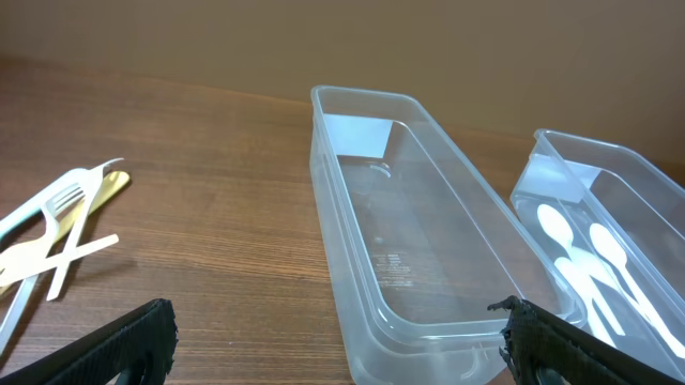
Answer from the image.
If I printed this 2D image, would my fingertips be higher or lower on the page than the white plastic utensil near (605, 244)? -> lower
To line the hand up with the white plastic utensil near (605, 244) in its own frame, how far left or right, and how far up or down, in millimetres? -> right: 303, down: 155
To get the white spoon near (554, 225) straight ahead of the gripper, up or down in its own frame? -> down
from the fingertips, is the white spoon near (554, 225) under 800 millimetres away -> yes
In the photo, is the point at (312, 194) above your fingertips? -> yes
